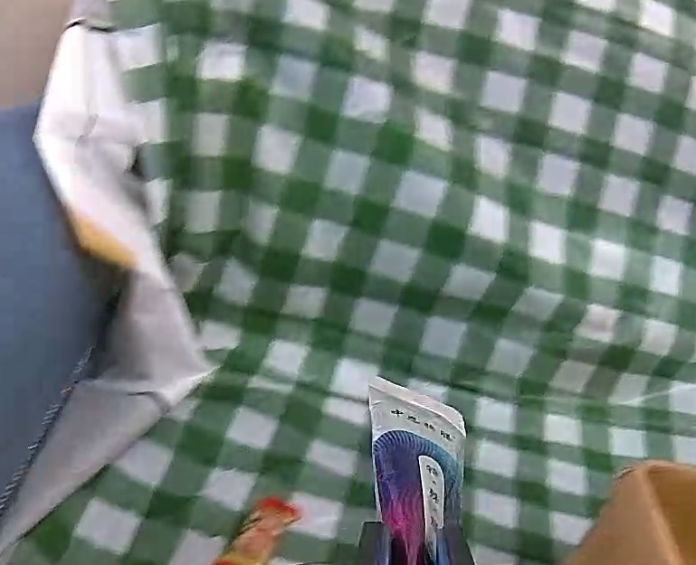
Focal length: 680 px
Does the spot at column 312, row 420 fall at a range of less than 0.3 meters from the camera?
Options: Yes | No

No

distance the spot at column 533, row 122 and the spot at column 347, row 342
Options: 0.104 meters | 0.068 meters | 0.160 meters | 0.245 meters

0.245 meters

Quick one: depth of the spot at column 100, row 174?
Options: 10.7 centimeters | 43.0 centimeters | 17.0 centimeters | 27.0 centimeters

43.0 centimeters

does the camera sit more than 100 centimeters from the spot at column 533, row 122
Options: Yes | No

No

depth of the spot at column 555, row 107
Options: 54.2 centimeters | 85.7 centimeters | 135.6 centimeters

54.2 centimeters

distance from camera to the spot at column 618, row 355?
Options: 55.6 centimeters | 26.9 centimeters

55.6 centimeters

